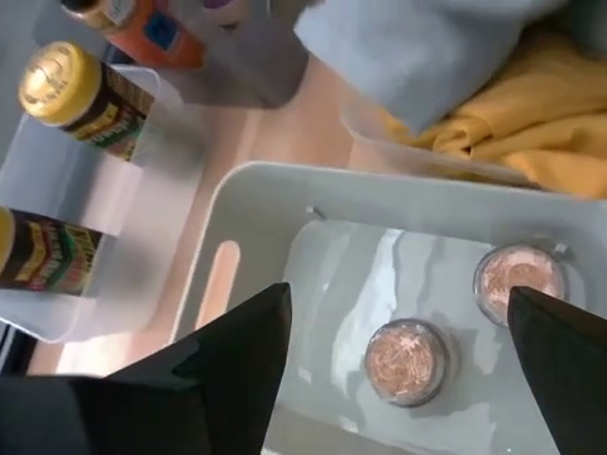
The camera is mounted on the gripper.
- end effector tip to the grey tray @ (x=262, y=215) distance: 15 cm
